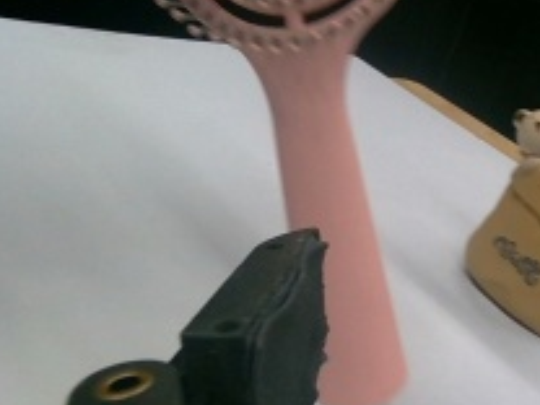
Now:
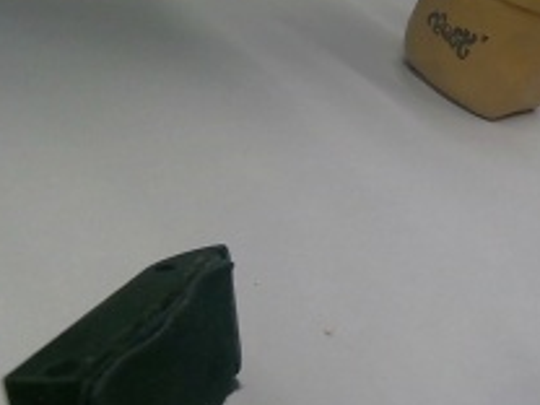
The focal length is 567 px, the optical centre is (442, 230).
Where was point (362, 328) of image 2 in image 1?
out of view
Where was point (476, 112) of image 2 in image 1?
[539, 333]
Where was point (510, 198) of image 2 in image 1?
out of view
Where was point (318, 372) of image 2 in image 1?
out of view
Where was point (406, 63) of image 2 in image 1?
[466, 274]
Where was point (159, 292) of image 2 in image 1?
on the gripper
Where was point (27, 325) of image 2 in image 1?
out of view
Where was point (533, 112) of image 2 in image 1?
out of view
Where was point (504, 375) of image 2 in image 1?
out of view
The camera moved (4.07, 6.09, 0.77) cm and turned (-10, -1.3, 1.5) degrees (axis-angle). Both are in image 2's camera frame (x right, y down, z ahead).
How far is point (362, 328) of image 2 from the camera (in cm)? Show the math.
In image 1: out of view, so can't triangulate
Depth by eye ≈ 16.4 cm
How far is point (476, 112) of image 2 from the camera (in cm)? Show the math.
In image 1: (539, 333)
Lens distortion: small
With the camera's turn undone = (539, 333) rotated by (10, 1.3, -1.5) degrees = (552, 230)
Disparity in y = 230 - 112 = 118 px
Pixels from centre = 230 - 230 = 0 px
Depth = (focal length · move down - pixels from centre · move ahead) / disparity = (567 · 6.09 - 0 · 0.77) / 118 = (3453.03 - 0) / 118 = 3453.03 / 118 = 29.3 cm
